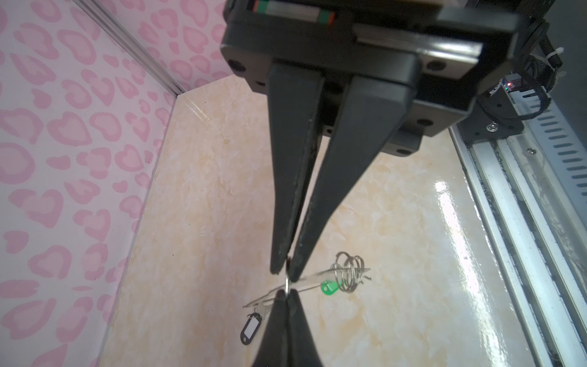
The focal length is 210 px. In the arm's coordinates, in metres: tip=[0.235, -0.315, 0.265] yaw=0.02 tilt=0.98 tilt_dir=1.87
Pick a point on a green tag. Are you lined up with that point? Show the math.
Green tag: pixel (329, 287)
Where the gripper would land if lowered vertically: (347, 294)
Error right in the picture ≈ -0.028 m
Error up in the picture ≈ 0.010 m
Picture right, in the arm's axes = (cos(yaw), sin(yaw)) = (cos(0.02), sin(0.02)) = (1.000, 0.020)
Picture up, in the arm's axes = (-sin(yaw), cos(yaw)) = (-0.020, 1.000)
Move = error right * picture right + error up * picture up = -0.028 * (1.000, 0.020) + 0.010 * (-0.020, 1.000) = (-0.028, 0.009) m
Goal = tip + move = (0.235, -0.315) + (-0.028, 0.009) = (0.207, -0.306) m
Length of the move = sqrt((-0.028)^2 + 0.009^2) = 0.029 m
Lined up (within 0.02 m)? 0.029 >= 0.02, so no
